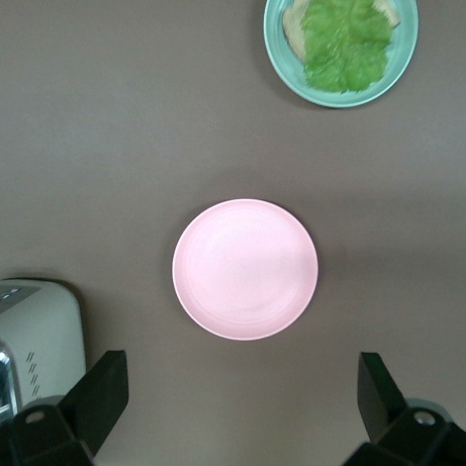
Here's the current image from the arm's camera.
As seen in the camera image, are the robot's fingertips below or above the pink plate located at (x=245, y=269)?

below

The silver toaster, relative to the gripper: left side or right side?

left

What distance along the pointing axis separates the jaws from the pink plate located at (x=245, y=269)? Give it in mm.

392

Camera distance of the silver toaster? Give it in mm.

393

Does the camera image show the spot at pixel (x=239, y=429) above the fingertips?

no

